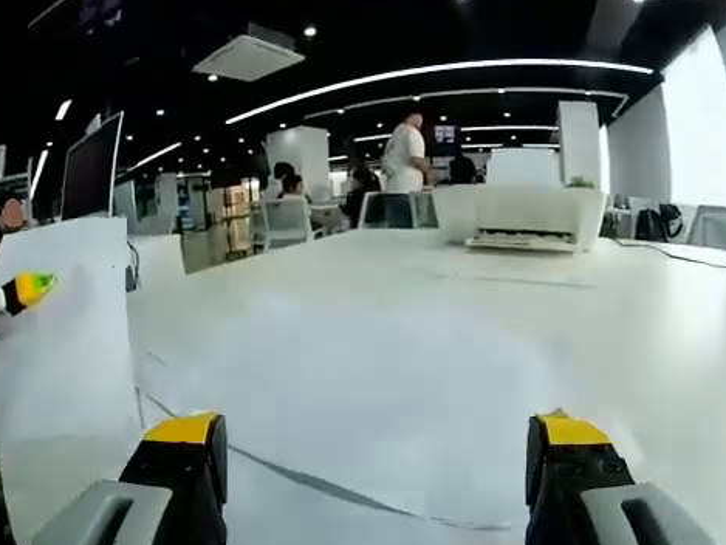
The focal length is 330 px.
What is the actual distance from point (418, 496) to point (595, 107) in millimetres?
6401

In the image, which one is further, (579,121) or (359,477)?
(579,121)

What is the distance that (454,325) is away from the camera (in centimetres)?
30.9

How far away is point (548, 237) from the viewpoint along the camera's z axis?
69.1 cm

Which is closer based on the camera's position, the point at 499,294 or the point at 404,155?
the point at 499,294

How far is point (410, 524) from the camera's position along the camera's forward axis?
0.105m

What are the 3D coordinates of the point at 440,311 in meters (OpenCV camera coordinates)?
(0.085, 0.044, 0.352)

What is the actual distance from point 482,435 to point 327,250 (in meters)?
0.694

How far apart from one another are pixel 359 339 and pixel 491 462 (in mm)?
178

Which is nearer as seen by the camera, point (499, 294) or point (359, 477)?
point (359, 477)

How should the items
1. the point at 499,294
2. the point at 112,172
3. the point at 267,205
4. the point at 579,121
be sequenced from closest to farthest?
the point at 499,294 < the point at 112,172 < the point at 267,205 < the point at 579,121

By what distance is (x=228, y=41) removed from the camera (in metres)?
2.325

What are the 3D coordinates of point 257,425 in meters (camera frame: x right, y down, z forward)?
(-0.065, 0.093, 0.176)

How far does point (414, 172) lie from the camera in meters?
2.496

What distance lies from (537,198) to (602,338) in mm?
514

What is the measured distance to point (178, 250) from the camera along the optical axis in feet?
6.205

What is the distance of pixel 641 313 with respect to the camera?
27.4cm

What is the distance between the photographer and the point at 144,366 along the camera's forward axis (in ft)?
0.802

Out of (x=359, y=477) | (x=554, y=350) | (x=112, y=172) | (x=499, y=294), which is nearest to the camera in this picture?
(x=359, y=477)

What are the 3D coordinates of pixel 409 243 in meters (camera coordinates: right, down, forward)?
(0.122, -0.075, 0.850)

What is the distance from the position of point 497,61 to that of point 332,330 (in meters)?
4.345

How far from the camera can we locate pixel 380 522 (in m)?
0.107

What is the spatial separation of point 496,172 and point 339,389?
0.925 meters
